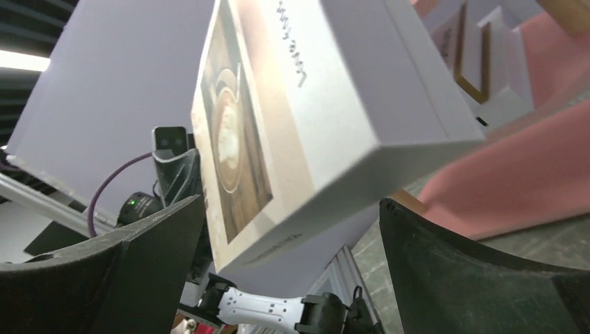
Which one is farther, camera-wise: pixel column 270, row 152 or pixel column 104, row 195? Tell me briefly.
Probably pixel column 104, row 195.
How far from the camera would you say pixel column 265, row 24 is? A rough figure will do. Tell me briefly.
Roughly 12 centimetres.
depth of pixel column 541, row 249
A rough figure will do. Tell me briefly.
41 centimetres or so.
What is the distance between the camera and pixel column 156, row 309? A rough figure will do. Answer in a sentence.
It's about 10 centimetres away.
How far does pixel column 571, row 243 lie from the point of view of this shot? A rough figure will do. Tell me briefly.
Close to 38 centimetres.
